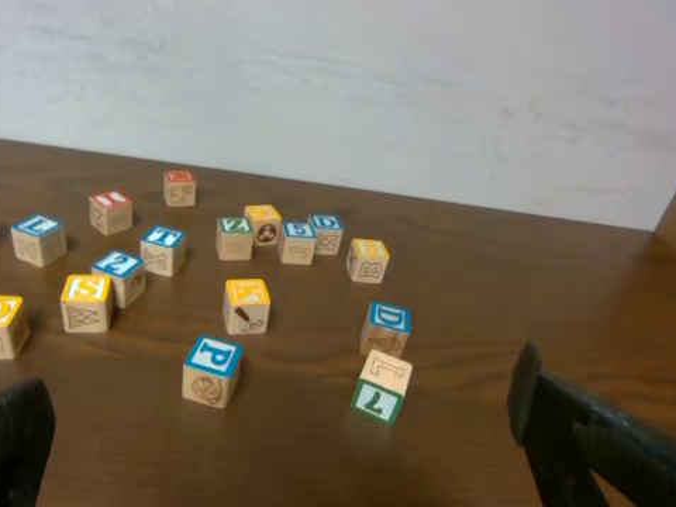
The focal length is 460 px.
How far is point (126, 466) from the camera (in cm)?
24.8
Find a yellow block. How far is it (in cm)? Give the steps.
Pixel: (247, 290)
Edge pixels: (227, 292), (268, 292)
Apparent size = 268 - 227 = 41 px
Physical size: about 3.1 cm
Distance = focal length * physical size / apparent size = 460 * 3.1 / 41 = 34.8 cm
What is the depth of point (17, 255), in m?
0.385
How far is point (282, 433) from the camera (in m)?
0.281
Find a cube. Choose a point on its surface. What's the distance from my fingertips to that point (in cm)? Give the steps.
Where the fingertips would meet: at (277, 419), depth: about 9.5 cm
Cube: at (216, 354), depth: about 28.7 cm
Ahead = object depth - fingertip depth = 28.7 - 9.5 = 19.2 cm
Right of the fingertips: about -3.9 cm
Down from the fingertips: about 3.0 cm
Straight-line distance = sqrt(ahead^2 + right^2 + down^2) = sqrt(19.2^2 + (-3.9)^2 + 3.0^2) = 19.8 cm
